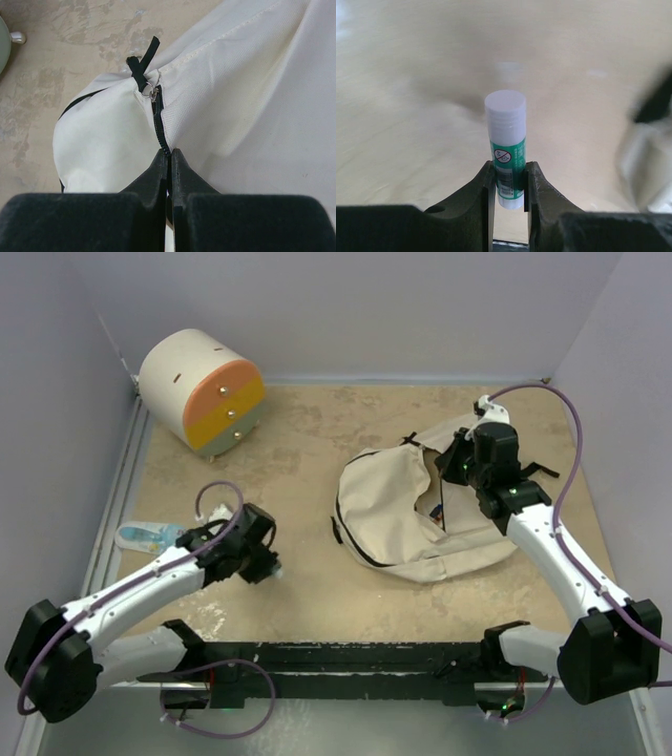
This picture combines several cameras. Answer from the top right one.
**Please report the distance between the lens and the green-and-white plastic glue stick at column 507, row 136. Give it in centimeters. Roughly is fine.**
About 11 centimeters

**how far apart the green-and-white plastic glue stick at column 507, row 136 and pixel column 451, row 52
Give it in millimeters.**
About 83 millimeters

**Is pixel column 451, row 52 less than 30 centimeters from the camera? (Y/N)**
Y

